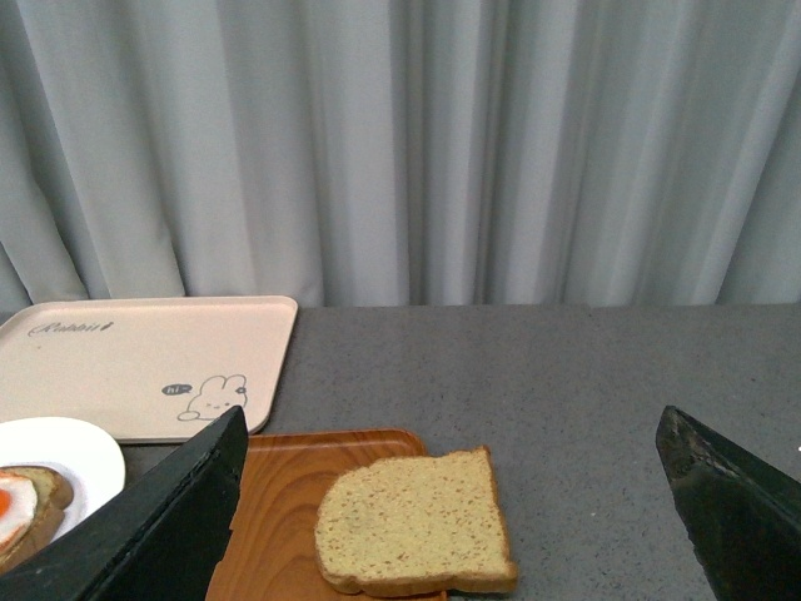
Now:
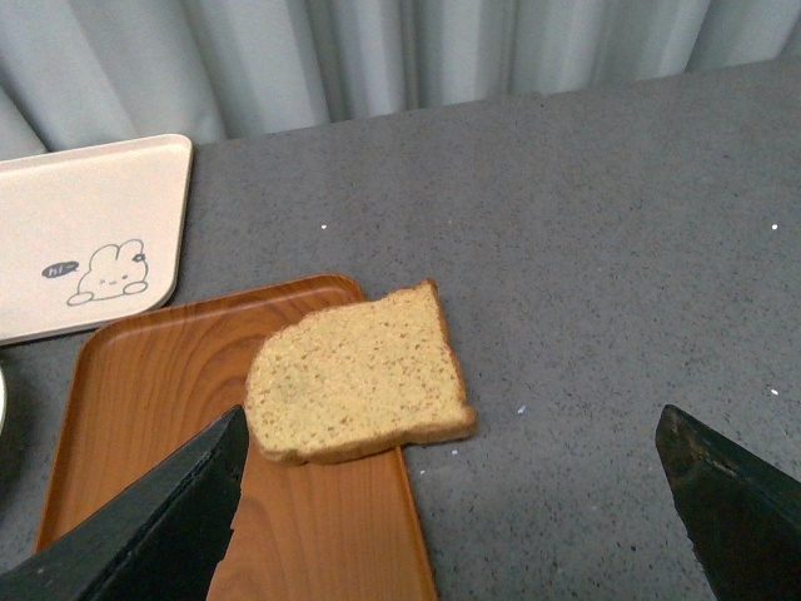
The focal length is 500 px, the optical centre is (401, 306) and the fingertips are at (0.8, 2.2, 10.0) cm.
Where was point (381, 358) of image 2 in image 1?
[438, 507]
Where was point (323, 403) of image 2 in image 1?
[384, 538]
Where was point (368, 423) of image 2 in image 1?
[421, 563]
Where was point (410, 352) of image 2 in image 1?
[464, 505]
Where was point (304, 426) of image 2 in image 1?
[365, 556]
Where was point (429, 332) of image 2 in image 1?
[482, 491]
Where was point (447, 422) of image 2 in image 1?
[491, 573]
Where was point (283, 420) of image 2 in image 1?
[347, 547]
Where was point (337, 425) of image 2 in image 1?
[394, 559]
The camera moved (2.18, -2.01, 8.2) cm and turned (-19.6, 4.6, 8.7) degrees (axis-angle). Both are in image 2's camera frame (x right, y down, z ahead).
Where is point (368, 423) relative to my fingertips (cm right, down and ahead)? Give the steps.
Match in image 1: (421, 563)
Lens distortion: small
Corrected for the turn = (421, 563) rotated by (19.6, -4.6, -8.7) degrees = (403, 371)
Disparity in y = 371 - 423 = -52 px
Pixels from centre = 371 - 306 = 65 px
Depth = (focal length * move down - pixels from centre * move ahead) / disparity = (500 * (-2.01) - 65 * 8.2) / (-52) = (-1005 - 533) / (-52) = -1538 / (-52) = 29.6 cm
Right of the camera = (x - centre x) * depth / focal length = (368 - 401) * 29.6 / 500 = -2.0 cm
Down from the camera = (y - centre y) * depth / focal length = (423 - 306) * 29.6 / 500 = 6.9 cm
Offset = (right, down, depth) - fingertips = (-2.0, 6.9, 29.6) - (0.8, 2.2, 10.0) = (-2.8, 4.7, 19.6) cm
If I closed now, would that point be between the fingertips? no
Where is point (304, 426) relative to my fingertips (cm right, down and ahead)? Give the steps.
Match in image 1: (365, 556)
Lens distortion: small
Corrected for the turn = (365, 556) rotated by (19.6, -4.6, -8.7) degrees = (352, 374)
Disparity in y = 374 - 426 = -52 px
Pixels from centre = 374 - 306 = 68 px
Depth = (focal length * move down - pixels from centre * move ahead) / disparity = (500 * (-2.01) - 68 * 8.2) / (-52) = (-1005 - 557.6) / (-52) = -1562.6 / (-52) = 30.0 cm
Right of the camera = (x - centre x) * depth / focal length = (304 - 401) * 30.0 / 500 = -5.8 cm
Down from the camera = (y - centre y) * depth / focal length = (426 - 306) * 30.0 / 500 = 7.2 cm
Offset = (right, down, depth) - fingertips = (-5.8, 7.2, 30.0) - (0.8, 2.2, 10.0) = (-6.6, 5.0, 20.0) cm
If I closed now, would that point be between the fingertips? no
